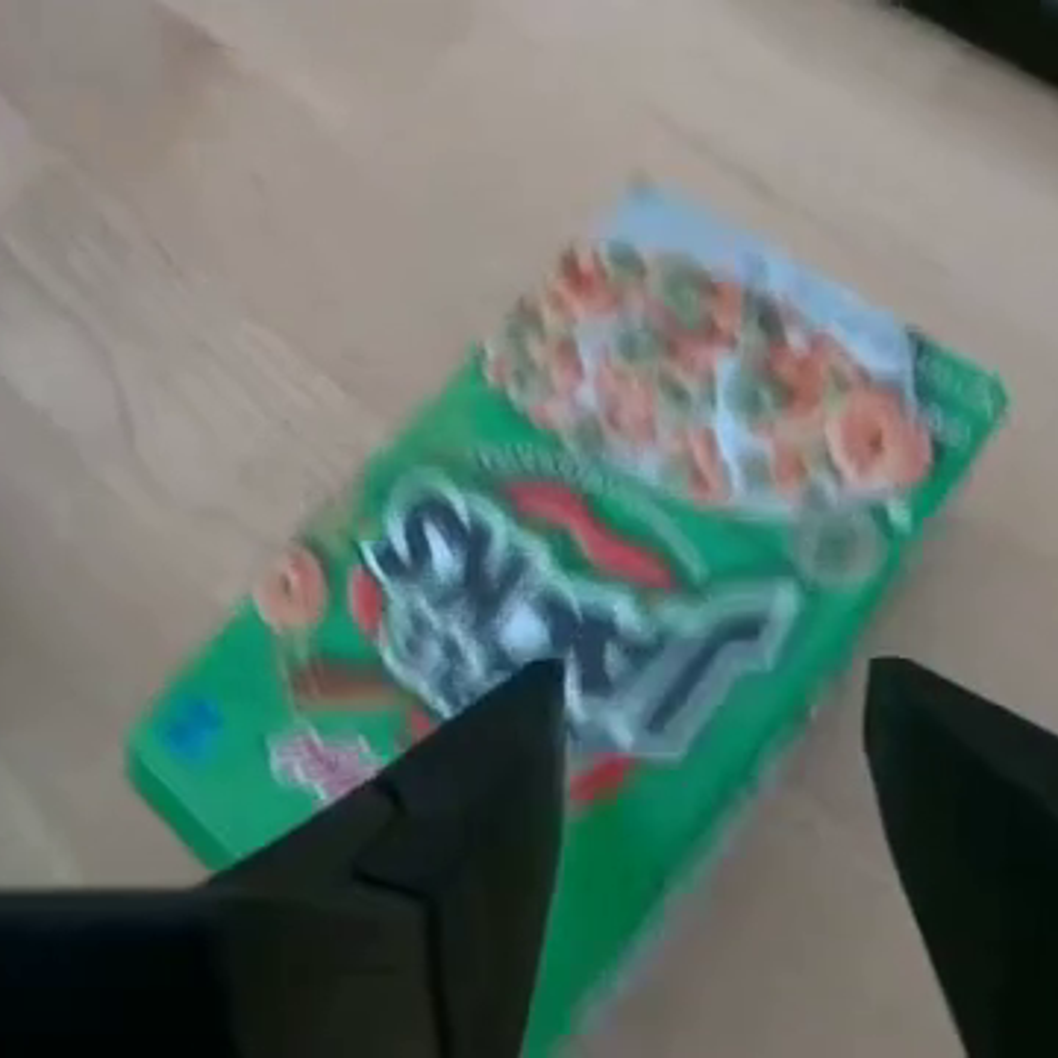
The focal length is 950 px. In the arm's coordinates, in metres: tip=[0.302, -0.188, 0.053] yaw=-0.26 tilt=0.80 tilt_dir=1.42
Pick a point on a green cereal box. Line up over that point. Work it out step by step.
Green cereal box: at (639, 512)
Spot straight below the gripper: (716, 724)
Error right in the image ≈ -0.010 m
Error up in the image ≈ 0.030 m
Image right, in the arm's axes = (cos(yaw), sin(yaw)) = (cos(-0.26), sin(-0.26)) = (0.966, -0.257)
Image up, in the arm's axes = (-sin(yaw), cos(yaw)) = (0.257, 0.966)
Move = error right * image right + error up * image up = -0.010 * (0.966, -0.257) + 0.030 * (0.257, 0.966) = (-0.002, 0.032) m
Goal = tip + move = (0.302, -0.188) + (-0.002, 0.032) = (0.300, -0.156) m
Distance to move = sqrt((-0.002)^2 + 0.032^2) = 0.032 m
Lined up to begin with (within 0.02 m)? 0.032 >= 0.02, so no
